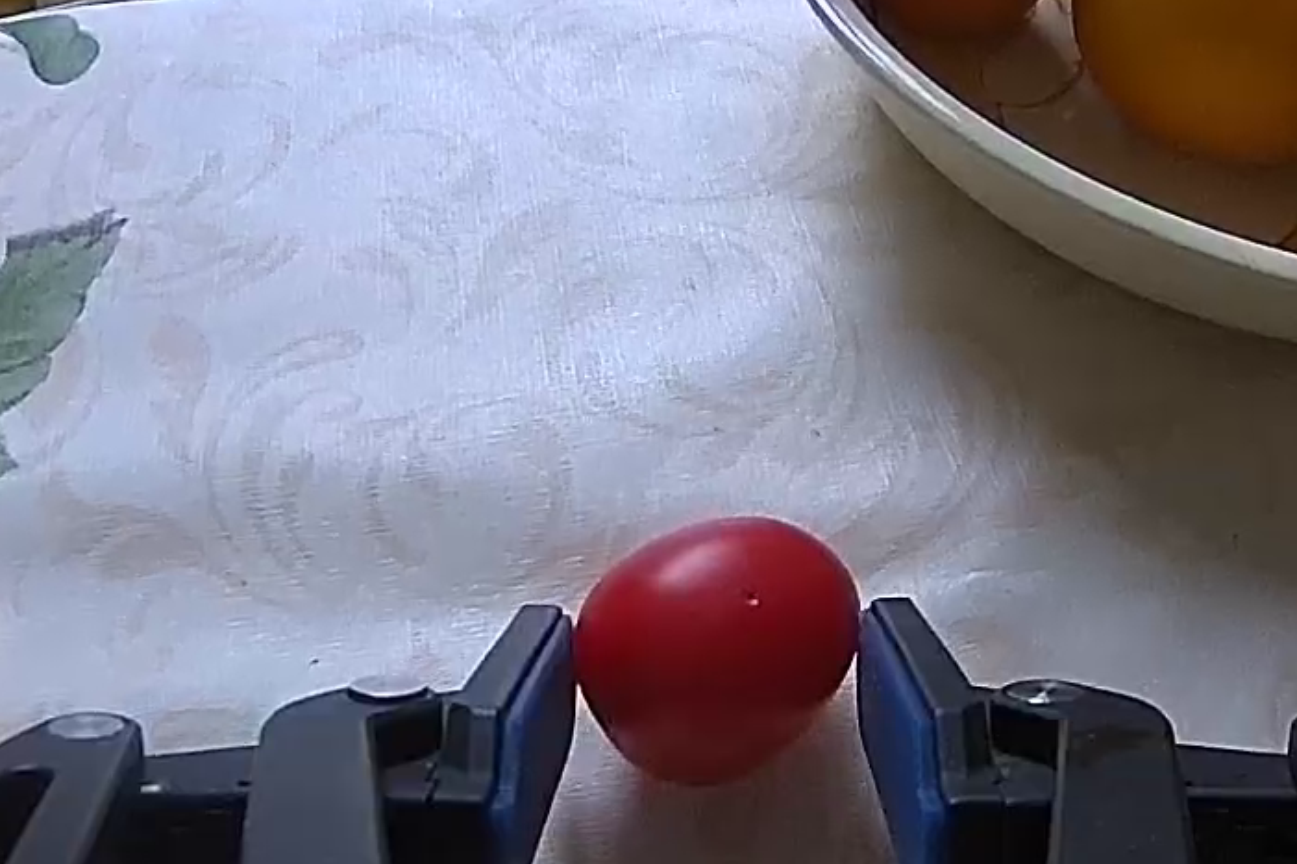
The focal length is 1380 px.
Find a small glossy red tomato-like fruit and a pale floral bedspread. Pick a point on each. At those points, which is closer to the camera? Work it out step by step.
Small glossy red tomato-like fruit: at (715, 648), depth: about 14.0 cm
Pale floral bedspread: at (387, 291), depth: about 21.8 cm
Depths: 14.0 < 21.8
Closer to the camera: small glossy red tomato-like fruit
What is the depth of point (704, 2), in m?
0.27
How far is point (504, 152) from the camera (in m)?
0.24
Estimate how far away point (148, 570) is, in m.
0.18
